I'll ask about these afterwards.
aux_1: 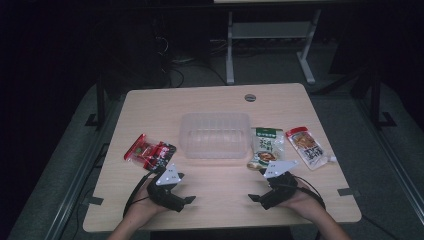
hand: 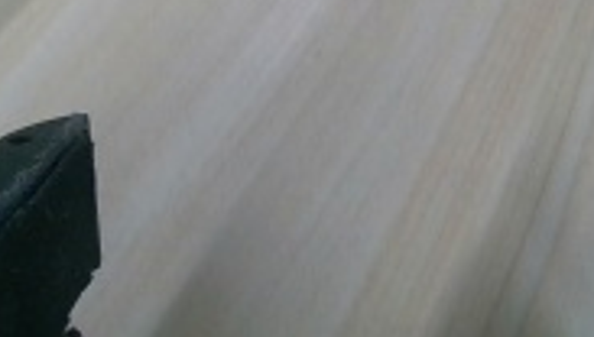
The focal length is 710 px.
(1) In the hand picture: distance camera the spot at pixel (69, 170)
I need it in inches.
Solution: 3.4 inches
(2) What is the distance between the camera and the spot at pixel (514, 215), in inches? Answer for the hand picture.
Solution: 5.0 inches
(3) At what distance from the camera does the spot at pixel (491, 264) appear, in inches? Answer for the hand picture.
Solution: 4.9 inches
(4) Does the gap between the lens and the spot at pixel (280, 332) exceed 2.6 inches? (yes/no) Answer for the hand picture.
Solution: Yes
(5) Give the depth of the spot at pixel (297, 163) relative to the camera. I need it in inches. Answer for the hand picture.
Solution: 5.2 inches
